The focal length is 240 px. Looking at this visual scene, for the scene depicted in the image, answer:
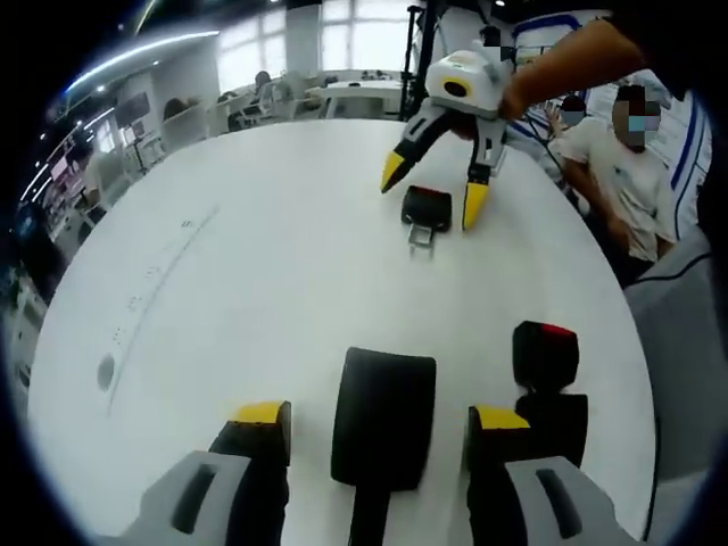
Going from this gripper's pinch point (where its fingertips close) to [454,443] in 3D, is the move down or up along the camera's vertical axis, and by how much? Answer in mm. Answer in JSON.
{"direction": "down", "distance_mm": 38}

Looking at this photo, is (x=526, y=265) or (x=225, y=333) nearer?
(x=225, y=333)

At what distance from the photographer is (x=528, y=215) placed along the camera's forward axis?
11.81 inches

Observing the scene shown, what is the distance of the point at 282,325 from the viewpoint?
6.82 inches

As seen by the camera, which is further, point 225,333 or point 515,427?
point 225,333

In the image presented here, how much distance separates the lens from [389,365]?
128mm

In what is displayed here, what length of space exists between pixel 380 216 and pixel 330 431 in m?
0.219

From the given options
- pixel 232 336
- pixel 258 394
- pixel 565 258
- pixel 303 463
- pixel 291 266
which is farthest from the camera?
pixel 565 258

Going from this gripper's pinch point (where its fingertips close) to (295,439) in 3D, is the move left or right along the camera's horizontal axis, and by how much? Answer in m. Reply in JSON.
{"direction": "left", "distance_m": 0.053}

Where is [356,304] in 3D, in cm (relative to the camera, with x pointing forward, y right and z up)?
(18.9, -1.4, -1.0)

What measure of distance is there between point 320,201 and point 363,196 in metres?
0.055

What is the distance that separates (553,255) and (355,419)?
299 millimetres

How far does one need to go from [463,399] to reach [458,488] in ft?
0.206

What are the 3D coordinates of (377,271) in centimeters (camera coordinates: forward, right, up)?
(21.1, 0.2, 1.8)

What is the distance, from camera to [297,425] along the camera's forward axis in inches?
5.11

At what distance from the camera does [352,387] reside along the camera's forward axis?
0.121 metres

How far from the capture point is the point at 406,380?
0.405 ft

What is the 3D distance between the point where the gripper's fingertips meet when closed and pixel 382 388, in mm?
9

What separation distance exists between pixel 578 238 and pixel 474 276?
263mm

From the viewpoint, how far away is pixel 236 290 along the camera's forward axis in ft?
0.623

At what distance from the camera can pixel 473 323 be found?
0.182m

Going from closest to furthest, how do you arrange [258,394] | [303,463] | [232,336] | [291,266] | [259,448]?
1. [259,448]
2. [303,463]
3. [258,394]
4. [232,336]
5. [291,266]

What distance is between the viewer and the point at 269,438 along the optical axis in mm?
73

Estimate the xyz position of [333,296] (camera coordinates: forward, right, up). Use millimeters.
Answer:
(192, -33, -3)

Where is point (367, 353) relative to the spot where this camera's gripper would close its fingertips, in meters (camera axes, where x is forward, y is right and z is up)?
(0.018, -0.007, 0.024)

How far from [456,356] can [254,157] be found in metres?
0.498

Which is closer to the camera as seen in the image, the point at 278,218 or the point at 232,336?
the point at 232,336
